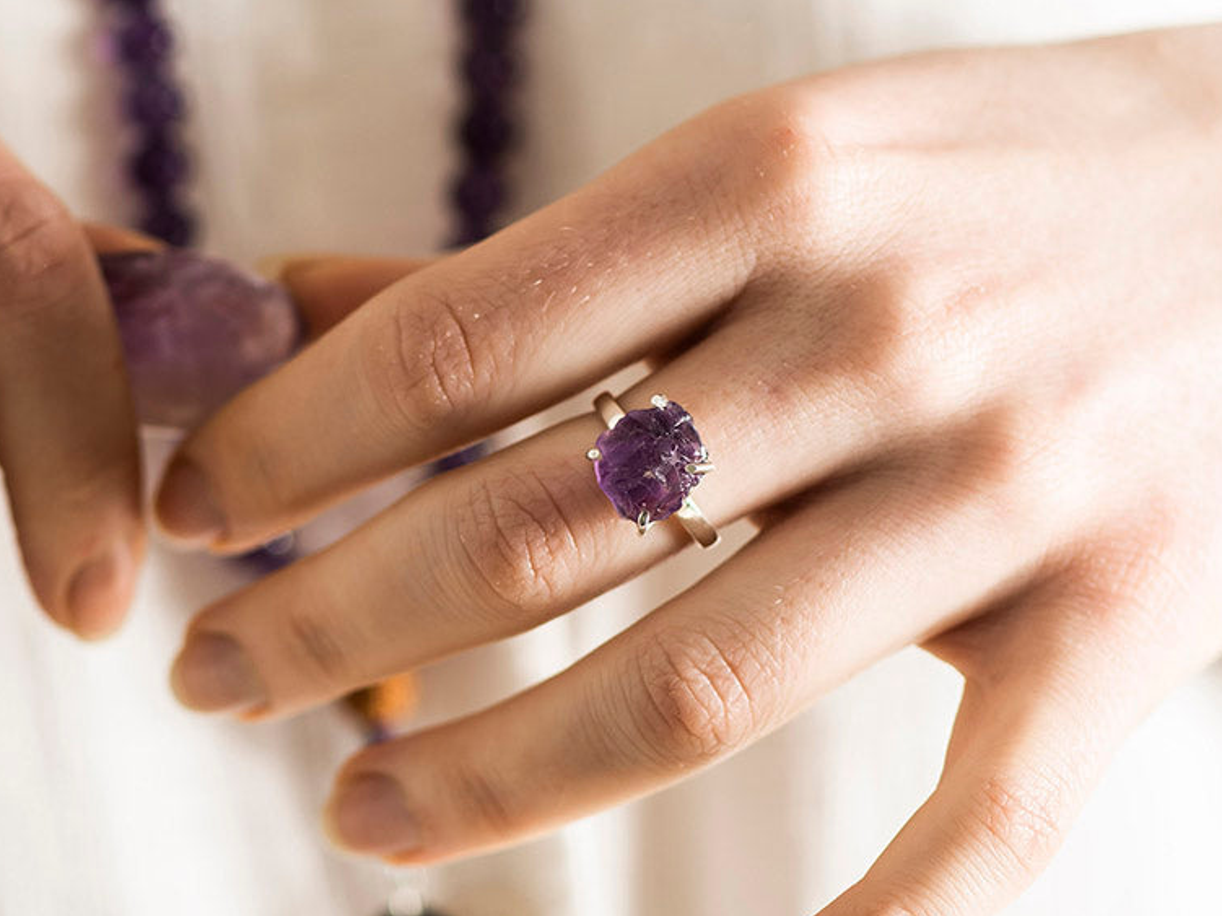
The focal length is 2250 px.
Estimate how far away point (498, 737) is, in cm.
26.9
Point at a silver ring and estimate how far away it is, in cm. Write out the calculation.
Position in the image: (654, 467)
Edges: (606, 391), (700, 547)
Apparent span = sqrt((700 - 606)^2 + (547 - 391)^2) = 182 px
Actual span ≈ 2.1 cm
Distance from the camera = focal length * actual span / apparent span = 2250 * 2.1 / 182 = 26.0 cm
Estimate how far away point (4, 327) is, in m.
0.271
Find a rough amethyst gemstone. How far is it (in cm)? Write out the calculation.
Position in the image: (196, 331)
Edges: (111, 301), (285, 358)
Apparent span = sqrt((285 - 111)^2 + (358 - 301)^2) = 183 px
Actual span ≈ 2.3 cm
Distance from the camera = focal length * actual span / apparent span = 2250 * 2.3 / 183 = 28.3 cm
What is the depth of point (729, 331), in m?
0.267
